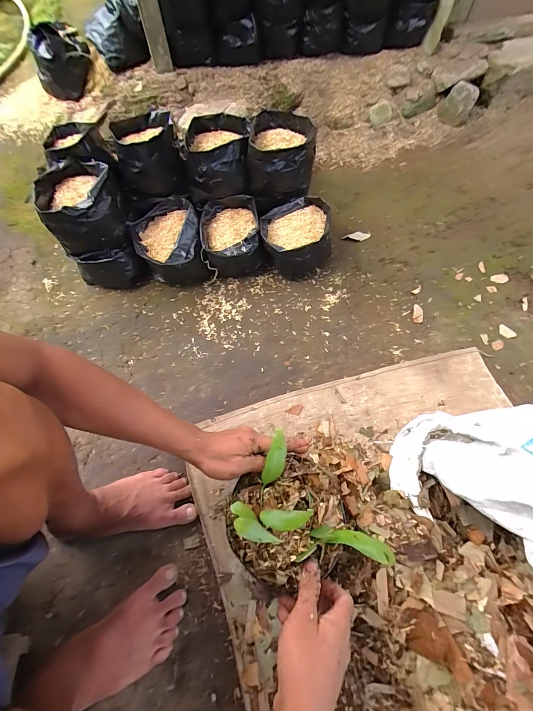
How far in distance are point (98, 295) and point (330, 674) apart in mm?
776

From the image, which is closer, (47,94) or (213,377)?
(213,377)

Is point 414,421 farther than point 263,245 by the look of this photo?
No

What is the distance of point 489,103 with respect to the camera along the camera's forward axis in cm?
94.3

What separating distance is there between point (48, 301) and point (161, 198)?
1.134ft

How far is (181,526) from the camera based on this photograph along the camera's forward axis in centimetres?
53.4

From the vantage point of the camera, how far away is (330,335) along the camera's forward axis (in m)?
0.712

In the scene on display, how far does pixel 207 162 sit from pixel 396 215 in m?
0.501

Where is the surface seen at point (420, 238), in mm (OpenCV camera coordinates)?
(390, -297, 819)

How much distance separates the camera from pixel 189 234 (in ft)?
2.252

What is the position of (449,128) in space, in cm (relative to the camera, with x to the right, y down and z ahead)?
(54.5, -67.6, 96.0)

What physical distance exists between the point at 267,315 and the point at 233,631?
563mm

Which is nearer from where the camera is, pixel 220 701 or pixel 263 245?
pixel 220 701

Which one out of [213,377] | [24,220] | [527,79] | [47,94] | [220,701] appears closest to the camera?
[220,701]

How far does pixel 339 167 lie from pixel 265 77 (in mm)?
325

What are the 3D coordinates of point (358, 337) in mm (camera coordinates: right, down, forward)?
(203, -40, 709)

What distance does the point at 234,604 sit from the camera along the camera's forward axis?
1.556ft

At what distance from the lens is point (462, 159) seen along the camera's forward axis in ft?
3.059

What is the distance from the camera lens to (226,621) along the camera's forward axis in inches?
18.46

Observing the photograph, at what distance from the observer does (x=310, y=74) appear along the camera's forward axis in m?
0.934

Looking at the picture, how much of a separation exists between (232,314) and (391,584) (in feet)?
1.844

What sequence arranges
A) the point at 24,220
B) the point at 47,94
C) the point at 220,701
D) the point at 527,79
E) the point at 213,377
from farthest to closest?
the point at 47,94
the point at 527,79
the point at 24,220
the point at 213,377
the point at 220,701

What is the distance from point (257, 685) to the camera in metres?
0.419
